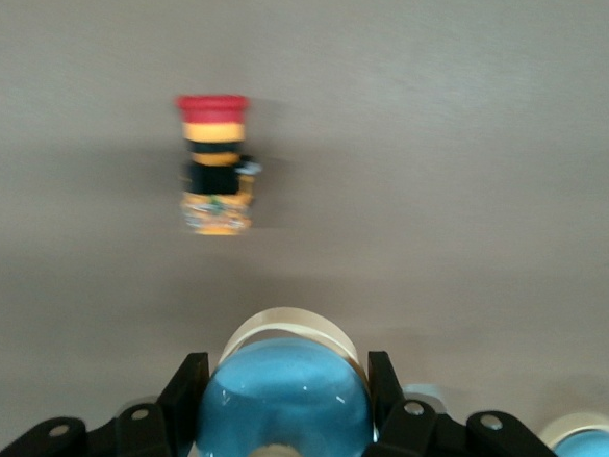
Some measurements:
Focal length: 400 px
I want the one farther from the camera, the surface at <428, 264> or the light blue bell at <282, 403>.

The surface at <428, 264>

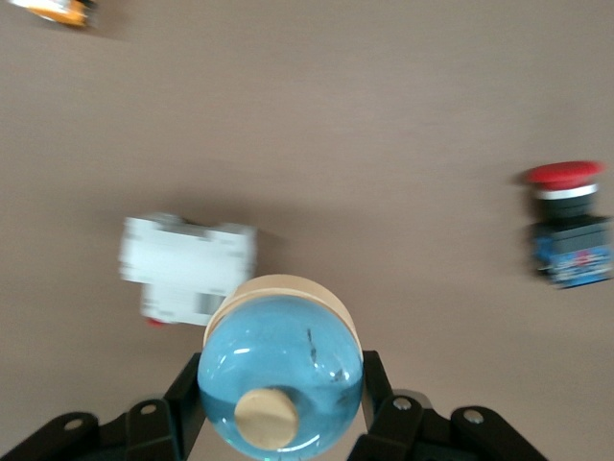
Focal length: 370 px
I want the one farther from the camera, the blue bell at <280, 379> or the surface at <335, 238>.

The surface at <335, 238>

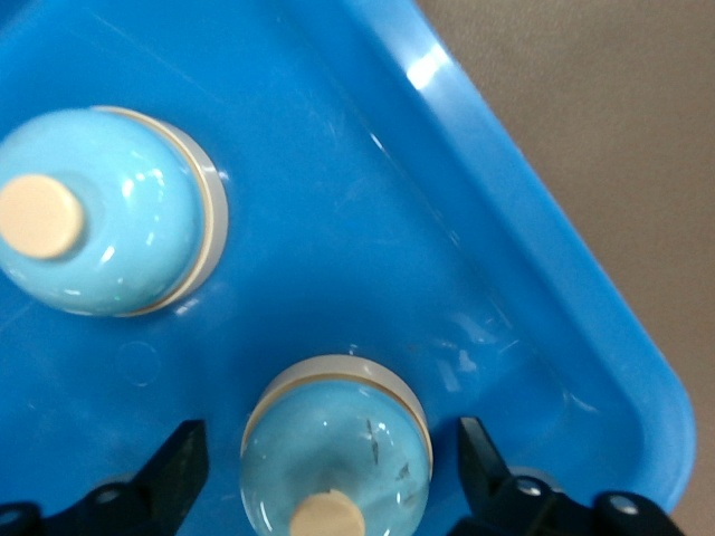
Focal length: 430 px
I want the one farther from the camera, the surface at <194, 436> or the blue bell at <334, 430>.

The surface at <194, 436>

